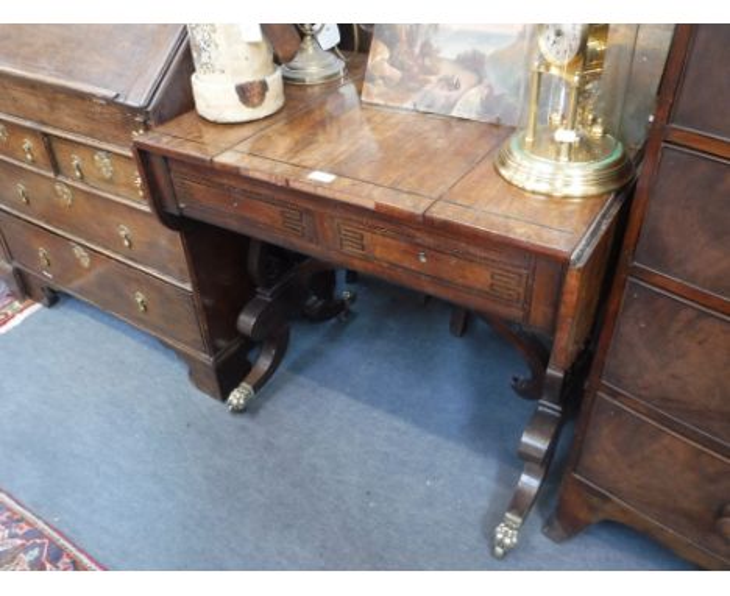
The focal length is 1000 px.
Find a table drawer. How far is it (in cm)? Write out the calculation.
Position in the image: (440, 264)
Endpoints: (336, 230), (528, 292)
Span in the image = sqrt((528 - 336)^2 + (292 - 230)^2) = 202 px
Real span ≈ 34.2 cm
Distance from the camera = focal length * real span / span in the image = 1000 * 34.2 / 202 = 169.3 cm
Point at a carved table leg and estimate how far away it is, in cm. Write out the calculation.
Position in the image: (532, 461)
Endpoints: (501, 557), (560, 372)
Span in the image = sqrt((560 - 501)^2 + (557 - 372)^2) = 194 px
Real span ≈ 39.1 cm
Distance from the camera = focal length * real span / span in the image = 1000 * 39.1 / 194 = 201.5 cm
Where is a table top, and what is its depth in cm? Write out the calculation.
Position in the image: (386, 166)
Endpoints: (156, 128), (596, 217)
Span in the image = sqrt((596 - 156)^2 + (217 - 128)^2) = 449 px
Real span ≈ 80.2 cm
Distance from the camera = focal length * real span / span in the image = 1000 * 80.2 / 449 = 178.6 cm
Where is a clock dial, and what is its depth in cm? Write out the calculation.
Position in the image: (560, 41)
Endpoints: (540, 50), (587, 30)
Span in the image = sqrt((587 - 540)^2 + (50 - 30)^2) = 51 px
Real span ≈ 8.1 cm
Distance from the camera = focal length * real span / span in the image = 1000 * 8.1 / 51 = 158.8 cm
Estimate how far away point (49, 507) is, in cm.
221.4
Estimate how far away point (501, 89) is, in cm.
184.5
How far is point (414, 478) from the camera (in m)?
2.23
